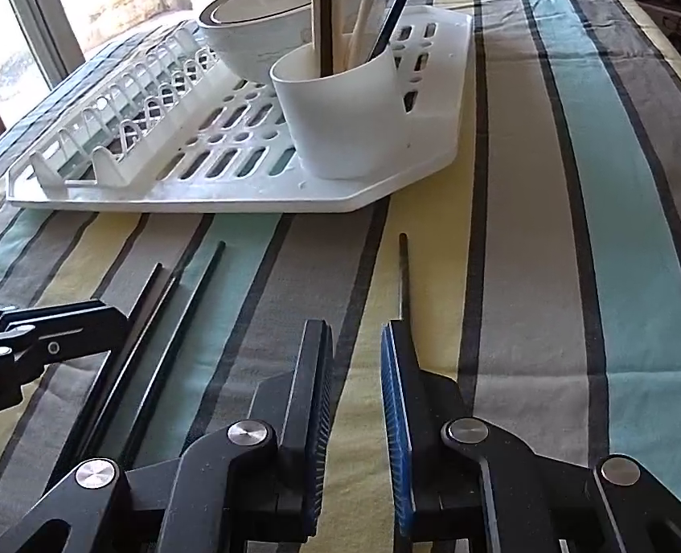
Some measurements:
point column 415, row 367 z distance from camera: 103 mm
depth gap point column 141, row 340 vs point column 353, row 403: 42 mm
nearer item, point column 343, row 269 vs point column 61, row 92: point column 343, row 269
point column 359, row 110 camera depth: 240 mm
